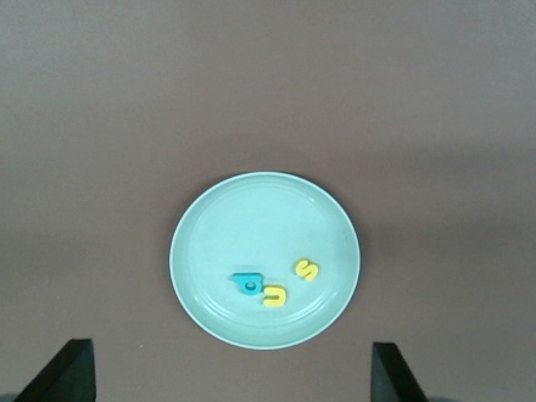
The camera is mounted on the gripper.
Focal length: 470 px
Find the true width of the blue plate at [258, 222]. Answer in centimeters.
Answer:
My estimate is 19.6 cm.
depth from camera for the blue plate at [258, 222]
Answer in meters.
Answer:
Depth: 0.503 m.
